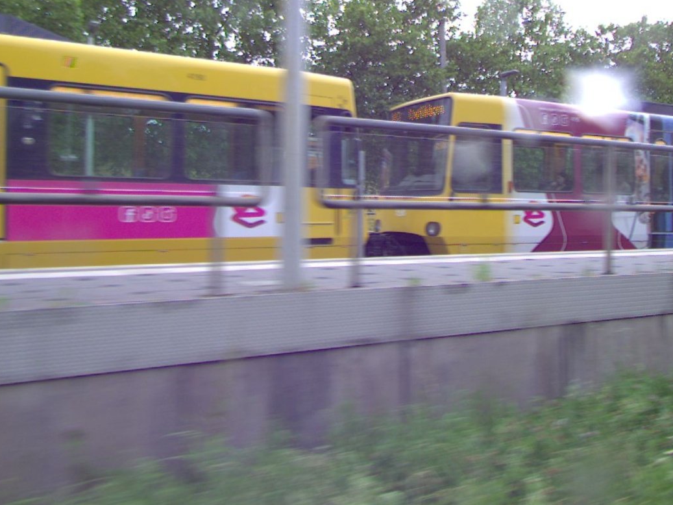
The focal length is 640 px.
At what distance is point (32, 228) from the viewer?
7818 millimetres

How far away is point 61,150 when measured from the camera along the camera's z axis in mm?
7951

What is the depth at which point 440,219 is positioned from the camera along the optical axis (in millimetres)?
10871

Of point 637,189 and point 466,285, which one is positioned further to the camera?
point 637,189

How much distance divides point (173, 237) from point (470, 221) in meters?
5.18

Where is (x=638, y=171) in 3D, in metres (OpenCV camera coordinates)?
(6.19, -1.59, 12.89)

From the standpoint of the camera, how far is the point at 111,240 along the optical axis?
8.28m

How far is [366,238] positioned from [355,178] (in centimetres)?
235

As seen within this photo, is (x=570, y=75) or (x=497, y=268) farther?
(x=570, y=75)

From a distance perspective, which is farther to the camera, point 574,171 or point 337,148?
point 574,171

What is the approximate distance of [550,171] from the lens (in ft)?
48.8

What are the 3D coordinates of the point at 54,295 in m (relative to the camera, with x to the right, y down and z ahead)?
(-1.42, 0.20, 3.28)

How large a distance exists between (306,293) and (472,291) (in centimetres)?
106

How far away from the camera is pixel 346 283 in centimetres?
341

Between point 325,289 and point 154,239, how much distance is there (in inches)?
228

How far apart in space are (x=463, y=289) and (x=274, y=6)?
1809 millimetres

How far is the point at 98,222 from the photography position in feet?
26.9

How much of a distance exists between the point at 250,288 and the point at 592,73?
42104mm

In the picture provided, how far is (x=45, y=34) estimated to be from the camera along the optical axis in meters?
8.02

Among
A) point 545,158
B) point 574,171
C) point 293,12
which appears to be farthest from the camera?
point 545,158

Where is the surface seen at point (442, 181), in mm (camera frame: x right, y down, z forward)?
(1815, -1171, 10862)

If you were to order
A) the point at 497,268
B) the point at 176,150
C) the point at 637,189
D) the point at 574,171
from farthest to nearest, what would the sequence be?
1. the point at 637,189
2. the point at 574,171
3. the point at 176,150
4. the point at 497,268

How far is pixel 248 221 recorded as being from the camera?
9.17 m
